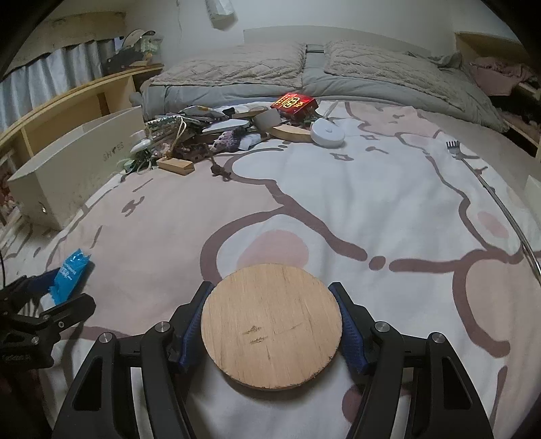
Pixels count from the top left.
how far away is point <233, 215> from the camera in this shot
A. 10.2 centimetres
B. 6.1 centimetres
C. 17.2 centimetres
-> C. 17.2 centimetres
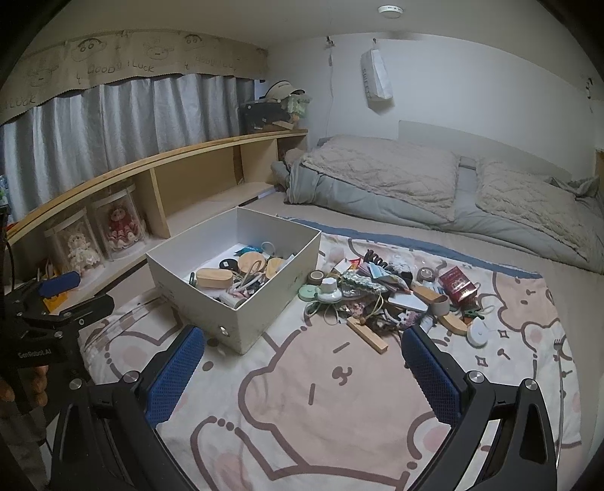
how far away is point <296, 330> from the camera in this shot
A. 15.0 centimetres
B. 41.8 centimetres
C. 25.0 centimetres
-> B. 41.8 centimetres
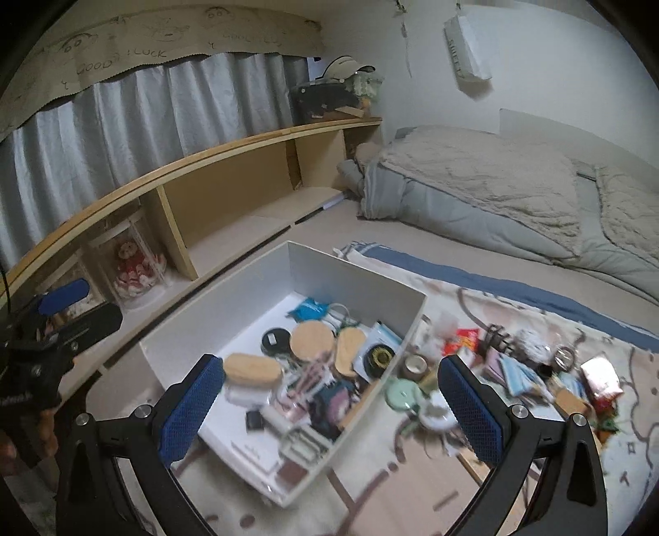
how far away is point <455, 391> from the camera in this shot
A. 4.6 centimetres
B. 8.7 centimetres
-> B. 8.7 centimetres
